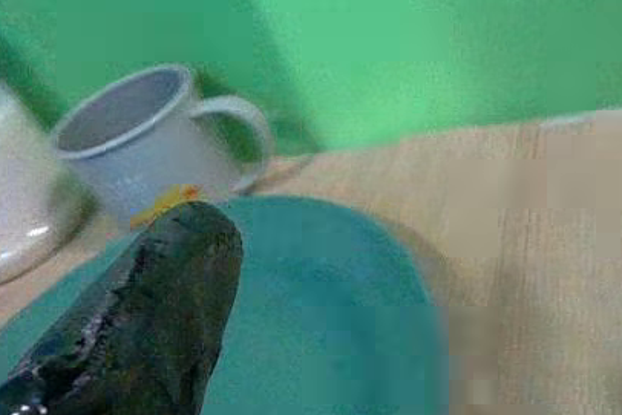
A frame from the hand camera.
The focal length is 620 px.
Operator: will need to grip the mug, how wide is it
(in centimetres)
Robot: 10.1 cm
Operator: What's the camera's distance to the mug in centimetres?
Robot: 31.8 cm
